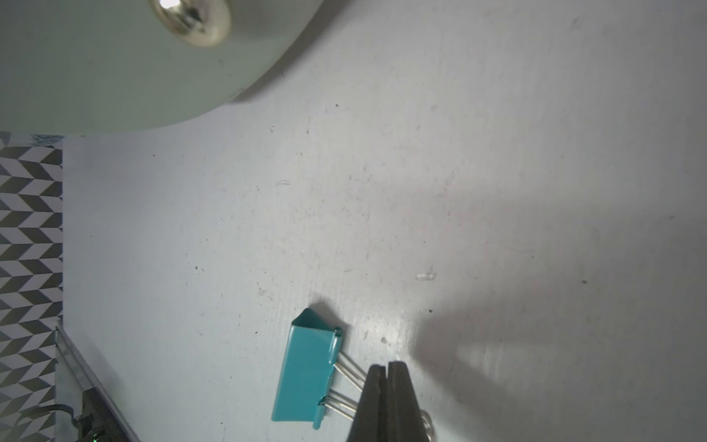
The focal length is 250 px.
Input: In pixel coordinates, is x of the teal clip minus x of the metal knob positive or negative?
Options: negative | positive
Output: positive
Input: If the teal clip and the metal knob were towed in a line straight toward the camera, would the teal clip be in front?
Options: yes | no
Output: no
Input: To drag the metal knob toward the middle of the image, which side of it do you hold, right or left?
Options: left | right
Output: right
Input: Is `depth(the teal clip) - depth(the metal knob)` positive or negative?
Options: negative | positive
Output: positive
